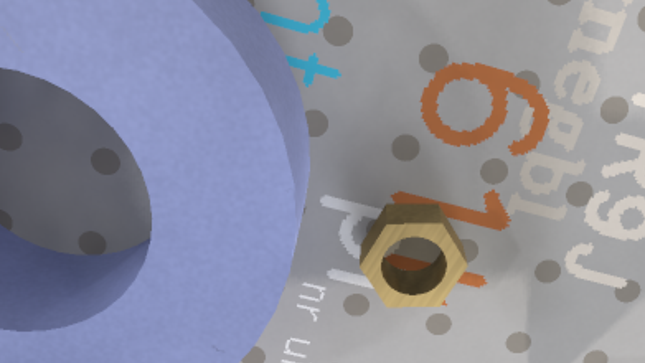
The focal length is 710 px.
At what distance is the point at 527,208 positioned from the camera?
99 mm

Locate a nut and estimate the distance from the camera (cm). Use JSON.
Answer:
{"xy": [419, 281], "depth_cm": 10.1}

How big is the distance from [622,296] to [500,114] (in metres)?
0.035

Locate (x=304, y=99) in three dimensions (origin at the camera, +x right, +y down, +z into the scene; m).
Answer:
(-0.002, -0.011, 0.095)

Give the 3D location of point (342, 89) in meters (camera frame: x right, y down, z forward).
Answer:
(0.003, -0.012, 0.095)

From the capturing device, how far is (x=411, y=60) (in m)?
0.092

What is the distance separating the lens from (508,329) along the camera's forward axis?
10.7 centimetres

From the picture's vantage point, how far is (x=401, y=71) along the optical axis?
0.305 ft

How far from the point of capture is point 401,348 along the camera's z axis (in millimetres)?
109

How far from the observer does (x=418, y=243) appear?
0.102m

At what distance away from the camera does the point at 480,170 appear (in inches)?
3.84

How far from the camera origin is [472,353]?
0.357ft
